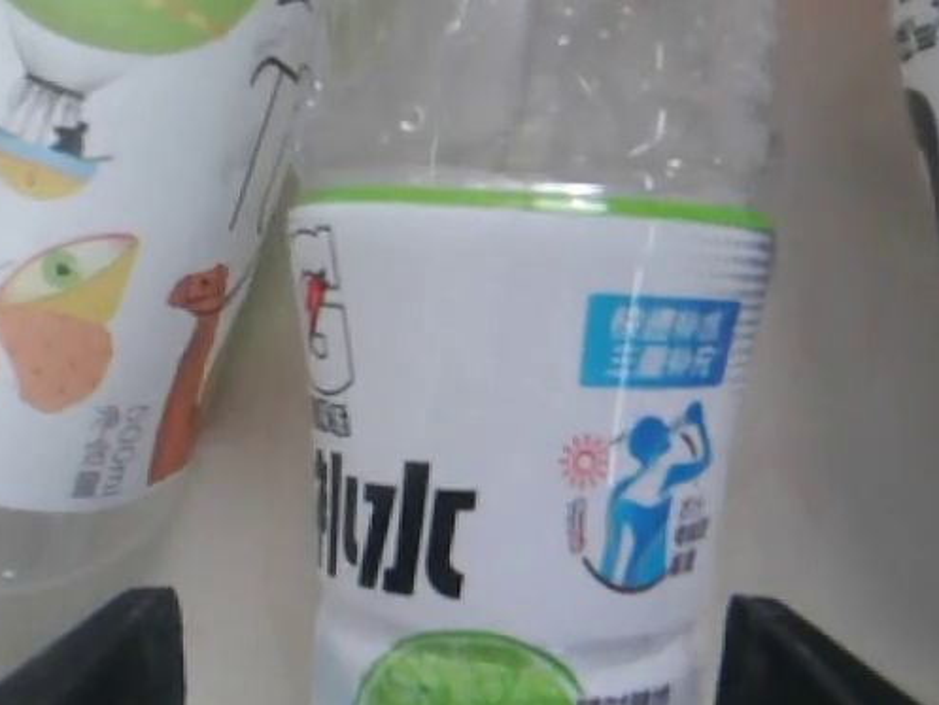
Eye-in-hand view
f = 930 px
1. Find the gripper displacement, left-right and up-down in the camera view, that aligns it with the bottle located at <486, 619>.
2mm right; 15mm up
